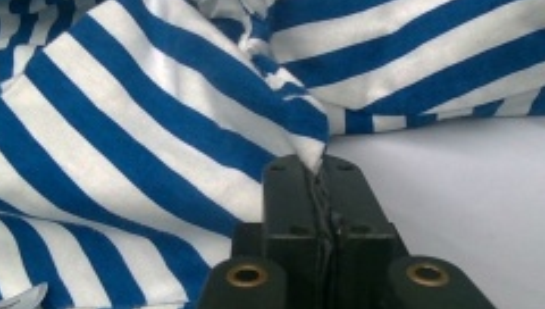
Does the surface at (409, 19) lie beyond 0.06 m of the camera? Yep
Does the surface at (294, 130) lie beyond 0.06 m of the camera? Yep
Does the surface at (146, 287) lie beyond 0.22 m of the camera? Nope
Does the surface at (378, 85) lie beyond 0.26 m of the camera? Nope
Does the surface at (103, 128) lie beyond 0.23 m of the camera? Nope
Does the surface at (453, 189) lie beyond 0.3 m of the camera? Nope
